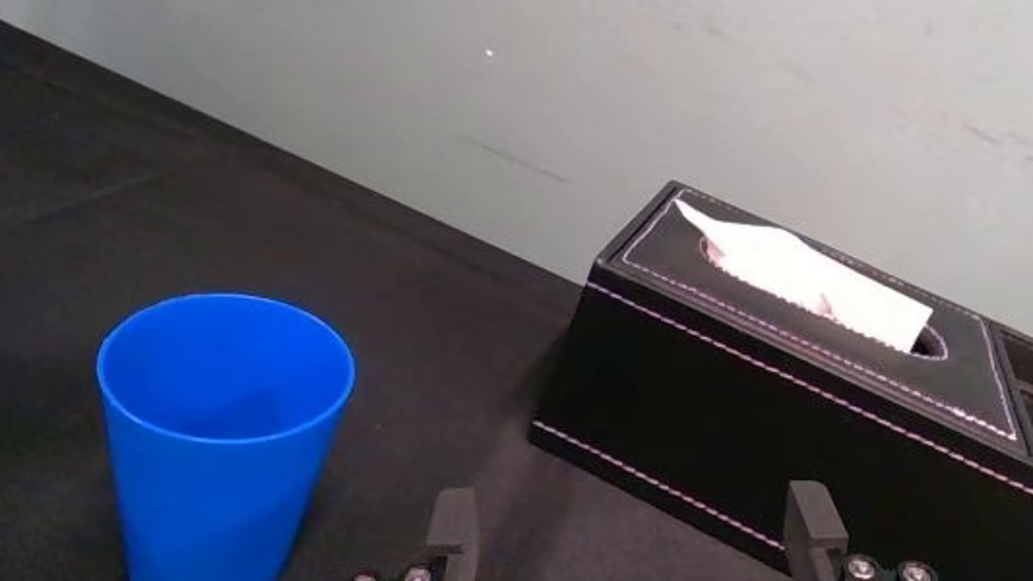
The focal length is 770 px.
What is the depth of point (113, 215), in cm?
38.2
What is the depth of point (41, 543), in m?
0.229
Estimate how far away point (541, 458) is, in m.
0.330
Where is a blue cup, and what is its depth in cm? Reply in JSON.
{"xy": [223, 386], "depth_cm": 24.1}
